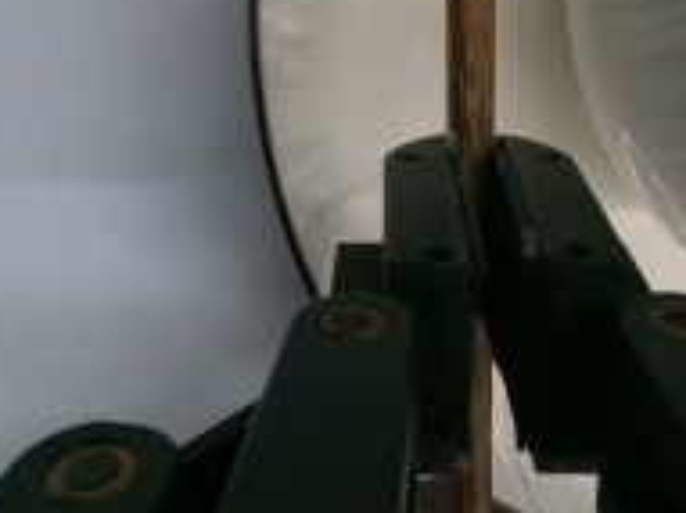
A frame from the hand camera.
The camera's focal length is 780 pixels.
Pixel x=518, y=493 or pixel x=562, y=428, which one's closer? When pixel x=562, y=428 and pixel x=518, y=493 are compared by distance to the camera, the closer is pixel x=562, y=428.
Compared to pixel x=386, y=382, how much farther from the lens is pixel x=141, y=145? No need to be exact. Measured from the camera, pixel x=141, y=145 sits behind pixel x=386, y=382 by 0.06 m.
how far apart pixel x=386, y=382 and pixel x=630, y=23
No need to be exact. The distance of pixel x=386, y=382 from pixel x=630, y=23 is about 0.06 m.
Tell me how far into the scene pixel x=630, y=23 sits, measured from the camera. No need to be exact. The camera sees pixel x=630, y=23 at a depth of 0.10 m.
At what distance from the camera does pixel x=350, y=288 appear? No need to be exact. The camera is separated from pixel x=350, y=288 by 0.09 m.
